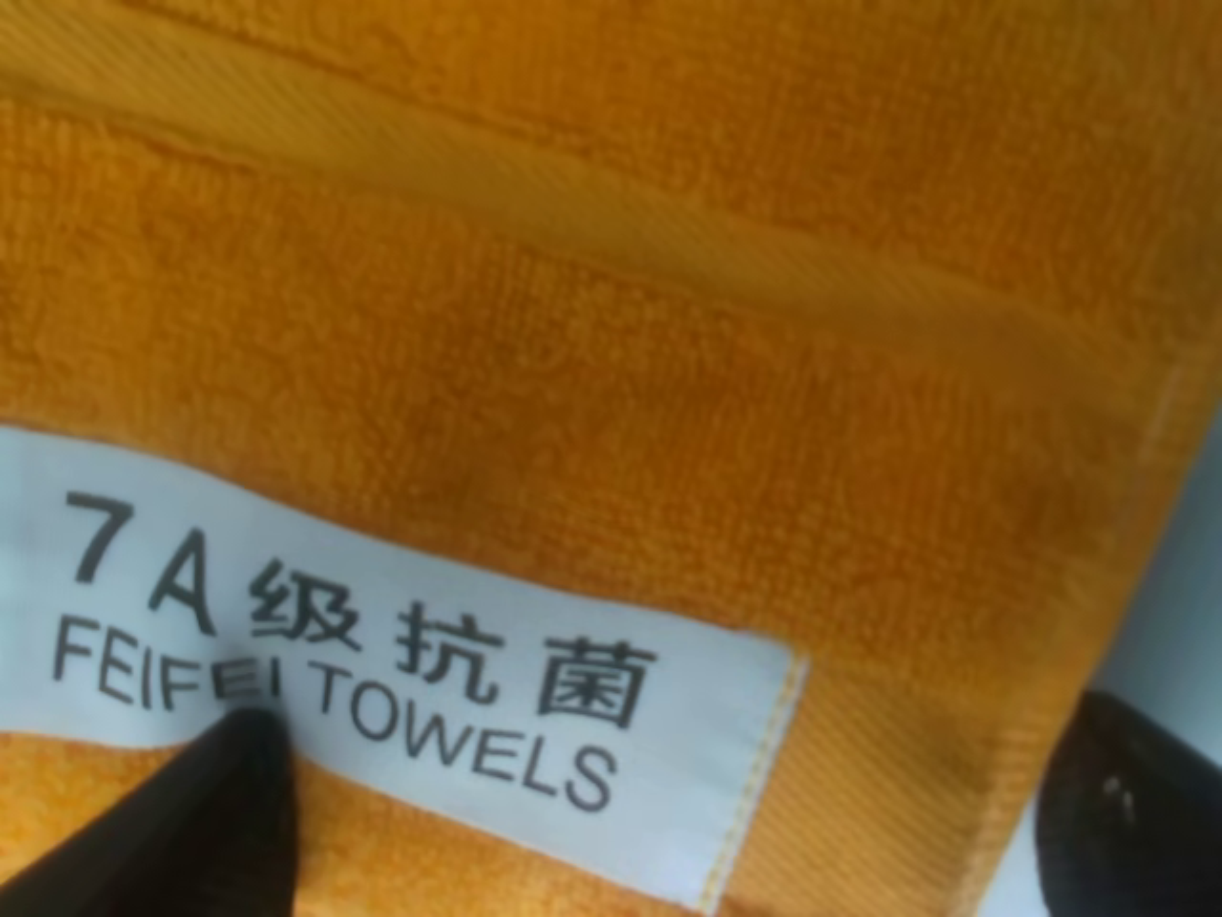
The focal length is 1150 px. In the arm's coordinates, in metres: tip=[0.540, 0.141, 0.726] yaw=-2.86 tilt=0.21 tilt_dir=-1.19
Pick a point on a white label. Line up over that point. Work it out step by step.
White label: at (384, 690)
Where the gripper would land: (653, 747)
Offset right in the picture ≈ -0.024 m
Offset up in the picture ≈ 0.014 m
Picture right, in the arm's axes = (cos(yaw), sin(yaw)) = (cos(-2.86), sin(-2.86)) = (-0.961, -0.278)
Picture up, in the arm's axes = (-sin(yaw), cos(yaw)) = (0.278, -0.961)
Move = offset right × picture right + offset up × picture up = -0.024 × (-0.961, -0.278) + 0.014 × (0.278, -0.961) = (0.027, -0.007) m
Goal = tip + move = (0.540, 0.141) + (0.027, -0.007) = (0.567, 0.134) m
Length of the move = √(0.027² + (-0.007)²) = 0.028 m
Already lined up (within 0.02 m)? 0.028 ≥ 0.02, so no
